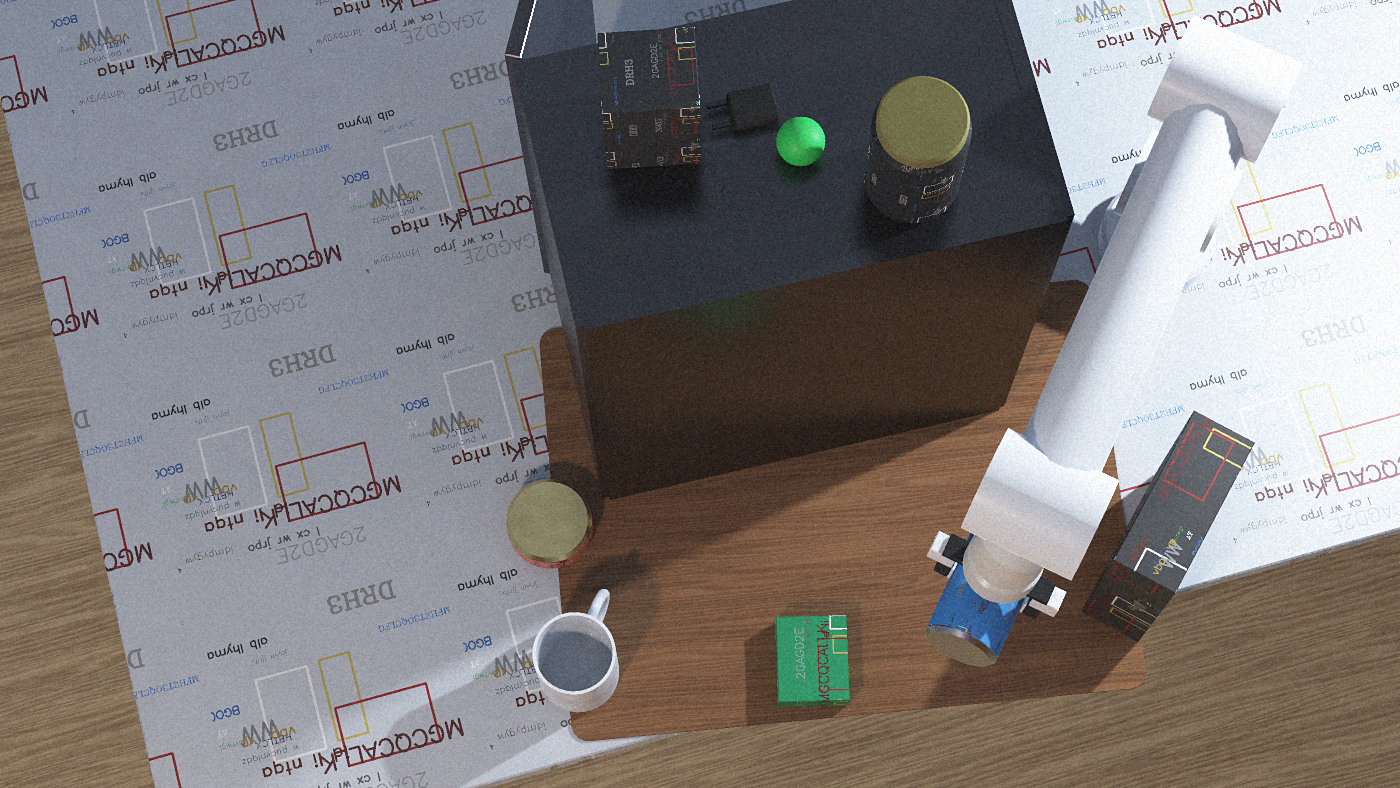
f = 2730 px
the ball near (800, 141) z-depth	220 cm
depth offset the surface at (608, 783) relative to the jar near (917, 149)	146 cm
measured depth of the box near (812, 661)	266 cm
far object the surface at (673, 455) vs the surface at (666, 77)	the surface at (673, 455)
